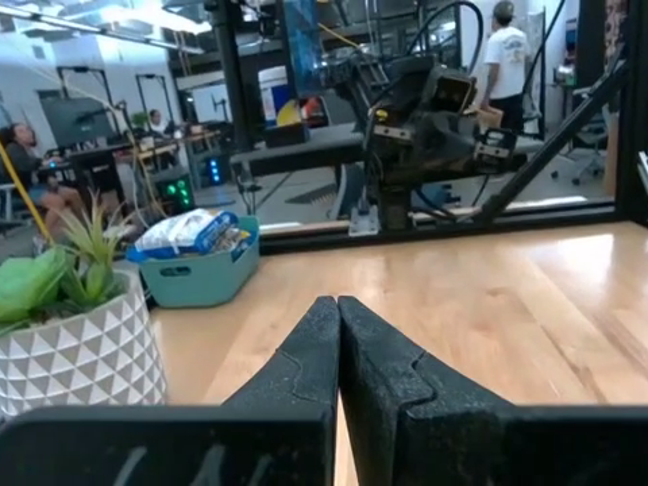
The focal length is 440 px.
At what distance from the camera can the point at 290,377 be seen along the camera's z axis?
0.216 feet

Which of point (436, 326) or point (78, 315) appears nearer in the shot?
point (78, 315)

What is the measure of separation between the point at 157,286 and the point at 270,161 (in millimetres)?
625

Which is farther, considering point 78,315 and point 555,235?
point 555,235

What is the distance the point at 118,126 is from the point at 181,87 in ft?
3.15

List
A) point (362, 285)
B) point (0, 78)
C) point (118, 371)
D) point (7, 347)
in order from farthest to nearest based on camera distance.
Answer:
point (0, 78) → point (362, 285) → point (118, 371) → point (7, 347)

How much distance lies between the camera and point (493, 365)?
1.312 feet

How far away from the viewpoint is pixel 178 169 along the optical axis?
15.890 feet

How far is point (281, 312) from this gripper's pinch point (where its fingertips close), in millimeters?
458

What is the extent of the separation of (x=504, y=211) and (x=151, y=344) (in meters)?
0.63

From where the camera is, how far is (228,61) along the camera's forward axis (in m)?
1.11

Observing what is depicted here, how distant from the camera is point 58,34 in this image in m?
4.59

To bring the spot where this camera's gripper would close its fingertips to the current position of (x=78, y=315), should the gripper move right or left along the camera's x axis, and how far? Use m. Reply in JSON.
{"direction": "left", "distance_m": 0.186}

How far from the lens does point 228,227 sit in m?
0.66

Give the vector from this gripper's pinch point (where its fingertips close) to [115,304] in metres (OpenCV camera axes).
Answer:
(-0.167, 0.028, 0.222)

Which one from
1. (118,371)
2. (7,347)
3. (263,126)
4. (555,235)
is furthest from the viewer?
(263,126)

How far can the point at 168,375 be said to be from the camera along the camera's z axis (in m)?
0.45

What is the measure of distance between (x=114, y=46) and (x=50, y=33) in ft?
2.19

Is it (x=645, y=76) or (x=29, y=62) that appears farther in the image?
(x=29, y=62)

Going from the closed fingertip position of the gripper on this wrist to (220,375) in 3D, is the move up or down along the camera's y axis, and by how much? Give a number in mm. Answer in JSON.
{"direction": "down", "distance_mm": 116}

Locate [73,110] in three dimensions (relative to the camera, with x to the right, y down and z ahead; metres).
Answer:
(-2.343, -1.243, 3.944)

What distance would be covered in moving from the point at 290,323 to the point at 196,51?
505.3 centimetres

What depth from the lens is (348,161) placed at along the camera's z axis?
1117 millimetres

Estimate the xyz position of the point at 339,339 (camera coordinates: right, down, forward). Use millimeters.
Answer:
(3, 18, 83)

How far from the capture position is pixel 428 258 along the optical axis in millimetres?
672

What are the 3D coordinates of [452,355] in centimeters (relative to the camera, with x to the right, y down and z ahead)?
(12.2, 10.7, 42.1)

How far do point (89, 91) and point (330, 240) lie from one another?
16.560 feet
